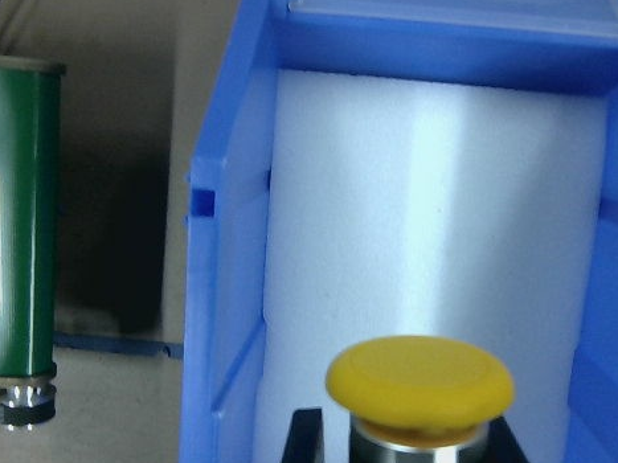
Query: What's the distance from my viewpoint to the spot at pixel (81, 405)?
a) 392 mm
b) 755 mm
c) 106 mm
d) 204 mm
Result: a)
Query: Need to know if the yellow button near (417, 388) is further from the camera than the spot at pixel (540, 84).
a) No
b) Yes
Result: a)
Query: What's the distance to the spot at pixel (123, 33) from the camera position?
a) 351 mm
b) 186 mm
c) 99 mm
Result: a)
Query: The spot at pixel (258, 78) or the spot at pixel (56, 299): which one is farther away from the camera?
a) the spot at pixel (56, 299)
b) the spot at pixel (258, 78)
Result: a)
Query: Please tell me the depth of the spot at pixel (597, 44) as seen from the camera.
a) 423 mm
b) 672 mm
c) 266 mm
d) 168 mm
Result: c)
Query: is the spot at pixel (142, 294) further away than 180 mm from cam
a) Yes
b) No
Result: a)
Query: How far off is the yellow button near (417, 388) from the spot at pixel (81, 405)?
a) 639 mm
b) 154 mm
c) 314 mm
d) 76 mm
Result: c)
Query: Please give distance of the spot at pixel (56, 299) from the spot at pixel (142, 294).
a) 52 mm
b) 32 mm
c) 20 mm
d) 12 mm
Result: a)
